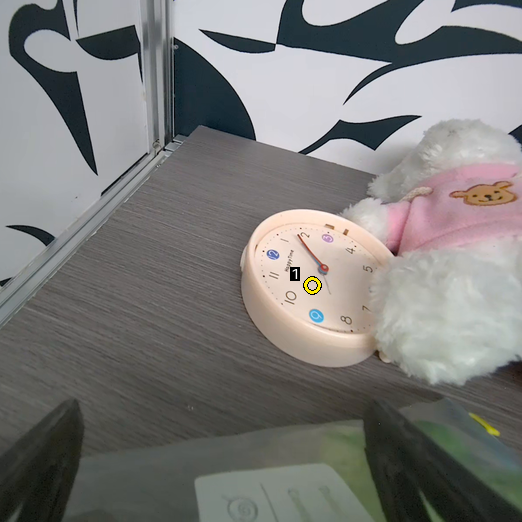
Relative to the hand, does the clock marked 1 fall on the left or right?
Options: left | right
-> right
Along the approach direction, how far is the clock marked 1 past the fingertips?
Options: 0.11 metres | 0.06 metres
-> 0.11 metres
